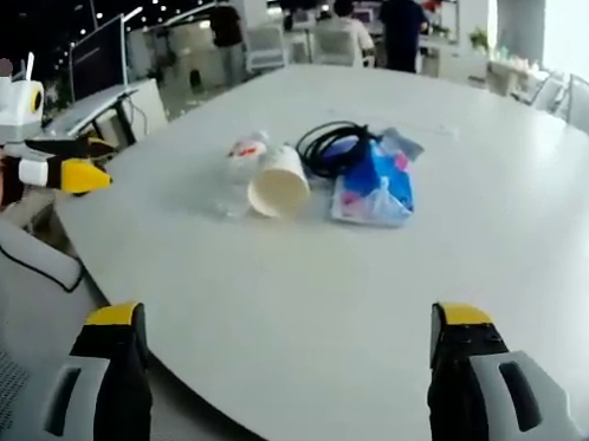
gripper aperture needed for the paper cup @ (x=277, y=183)? 6.7 cm
Can you measure the paper cup @ (x=277, y=183) to the white round table @ (x=494, y=214)? 30.1 cm
How much is the distance from the red label @ (x=250, y=151) to the blue packet @ (x=376, y=188)? 17.6 cm
